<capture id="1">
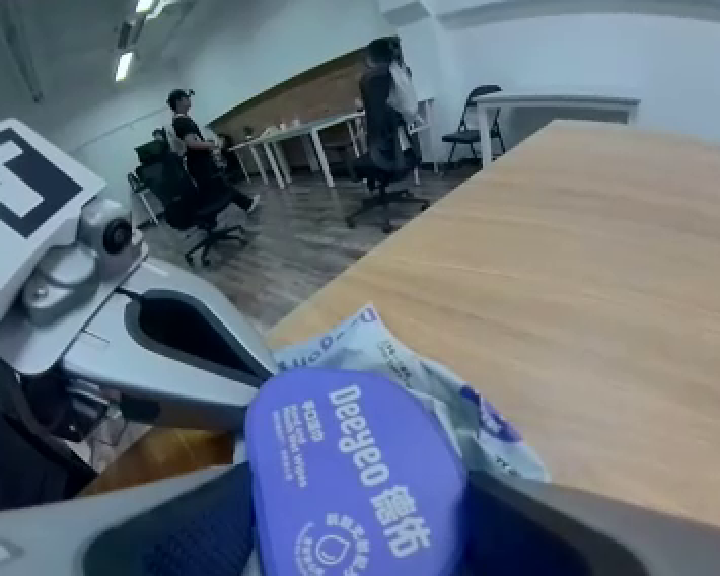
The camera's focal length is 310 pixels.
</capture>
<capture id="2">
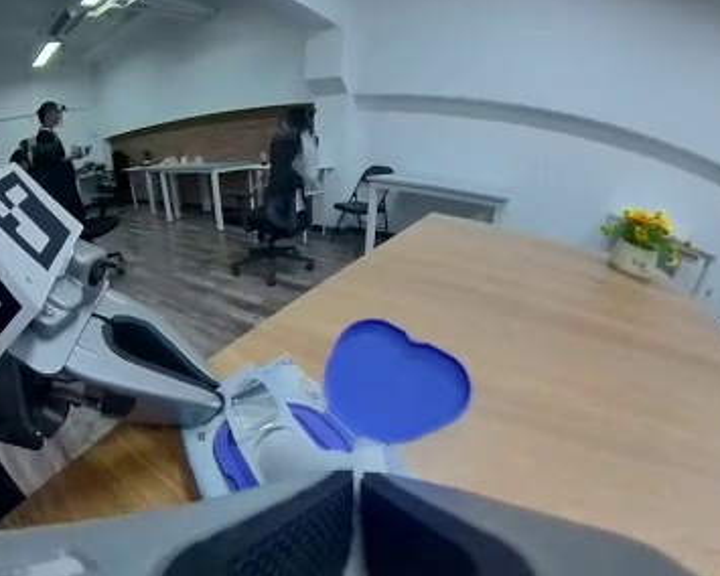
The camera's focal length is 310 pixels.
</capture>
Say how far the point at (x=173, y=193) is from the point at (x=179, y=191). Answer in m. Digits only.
0.73
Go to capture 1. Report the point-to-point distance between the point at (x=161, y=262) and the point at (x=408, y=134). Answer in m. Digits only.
2.10
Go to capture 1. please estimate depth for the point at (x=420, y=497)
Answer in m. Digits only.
0.08
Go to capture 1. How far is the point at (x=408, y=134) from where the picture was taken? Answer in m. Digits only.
1.95
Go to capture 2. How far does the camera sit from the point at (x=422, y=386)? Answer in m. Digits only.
0.18
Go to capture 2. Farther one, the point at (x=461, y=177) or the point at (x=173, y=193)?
point at (x=173, y=193)
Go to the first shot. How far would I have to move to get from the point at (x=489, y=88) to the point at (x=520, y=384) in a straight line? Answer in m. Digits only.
3.02
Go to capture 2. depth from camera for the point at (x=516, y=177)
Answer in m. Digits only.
2.53
